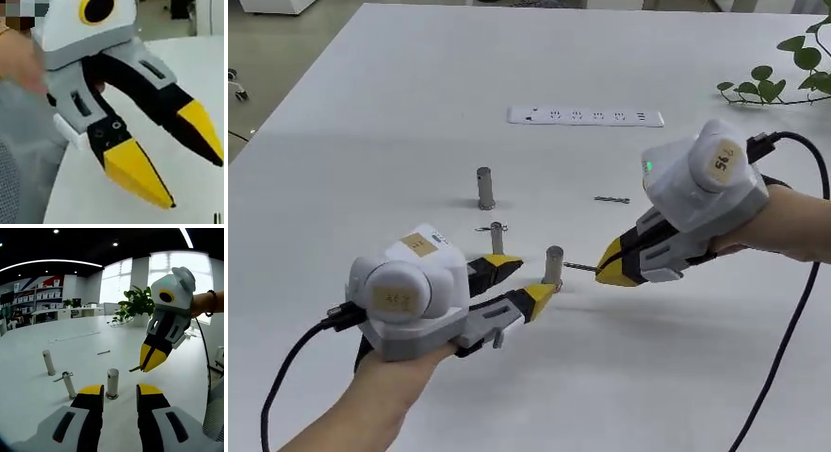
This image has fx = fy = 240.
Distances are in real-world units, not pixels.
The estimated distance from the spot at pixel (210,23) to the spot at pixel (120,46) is 78.1 inches.
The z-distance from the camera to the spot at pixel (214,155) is 5.6 inches.
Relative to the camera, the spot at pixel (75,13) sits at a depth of 6.0 inches.
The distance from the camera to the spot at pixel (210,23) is 73.5 inches.
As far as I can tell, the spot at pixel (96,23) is 6.5 inches from the camera.
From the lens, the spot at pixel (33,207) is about 12.4 inches away.
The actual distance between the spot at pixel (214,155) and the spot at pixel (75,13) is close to 5.3 inches.
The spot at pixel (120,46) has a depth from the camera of 7.7 inches.
